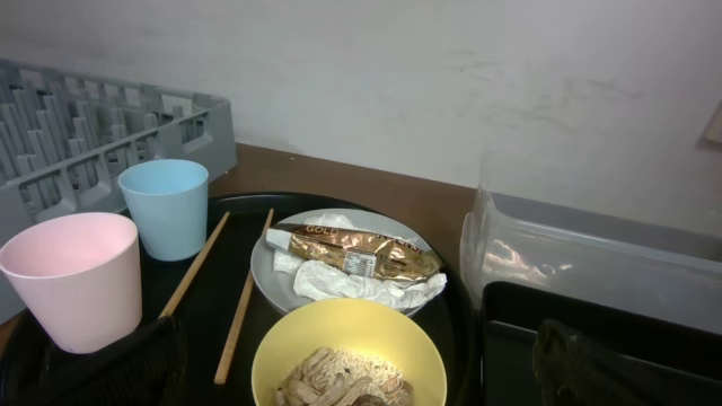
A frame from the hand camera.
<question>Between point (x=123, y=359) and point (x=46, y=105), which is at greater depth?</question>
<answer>Point (x=46, y=105).</answer>
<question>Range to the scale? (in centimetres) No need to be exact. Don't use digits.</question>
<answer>Not in view.</answer>
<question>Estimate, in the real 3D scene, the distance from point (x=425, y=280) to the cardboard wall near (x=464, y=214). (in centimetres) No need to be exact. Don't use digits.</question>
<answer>Not in frame.</answer>
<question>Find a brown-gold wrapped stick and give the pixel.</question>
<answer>(x=355, y=254)</answer>
